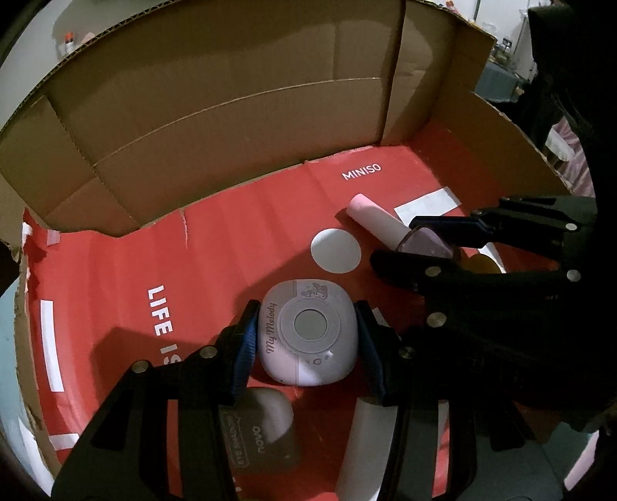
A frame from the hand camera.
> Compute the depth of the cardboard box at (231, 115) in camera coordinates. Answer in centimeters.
Roughly 12.1 cm.
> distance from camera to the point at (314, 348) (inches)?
It's 3.6 in away.
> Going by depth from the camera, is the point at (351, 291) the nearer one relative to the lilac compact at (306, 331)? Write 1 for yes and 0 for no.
0
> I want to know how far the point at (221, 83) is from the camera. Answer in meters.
0.101 m from the camera.
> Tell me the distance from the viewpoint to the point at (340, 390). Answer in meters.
Around 0.105 m.
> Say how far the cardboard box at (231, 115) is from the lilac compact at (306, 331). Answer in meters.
About 0.125 m apart.
